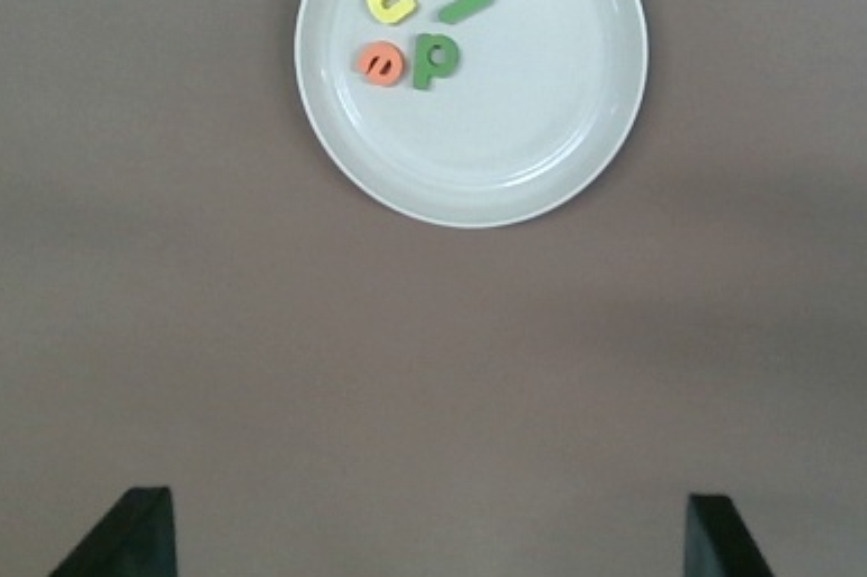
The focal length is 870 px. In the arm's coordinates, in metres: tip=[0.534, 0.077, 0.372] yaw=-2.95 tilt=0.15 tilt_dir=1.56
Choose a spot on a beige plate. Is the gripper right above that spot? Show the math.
Beige plate: at (524, 151)
Spot straight below the gripper: (488, 136)
Offset right in the picture: about 0.022 m
Offset up in the picture: about -0.009 m
Picture right, in the arm's axes = (cos(yaw), sin(yaw)) = (cos(-2.95), sin(-2.95)) = (-0.982, -0.190)
Picture up, in the arm's axes = (-sin(yaw), cos(yaw)) = (0.190, -0.982)
Move = offset right * picture right + offset up * picture up = 0.022 * (-0.982, -0.190) + (-0.009) * (0.190, -0.982) = (-0.023, 0.005) m
Target = tip + move = (0.534, 0.077) + (-0.023, 0.005) = (0.511, 0.082) m
Length of the move = sqrt((-0.023)^2 + 0.005^2) = 0.024 m
Lined up (within 0.02 m)? 0.024 >= 0.02, so no
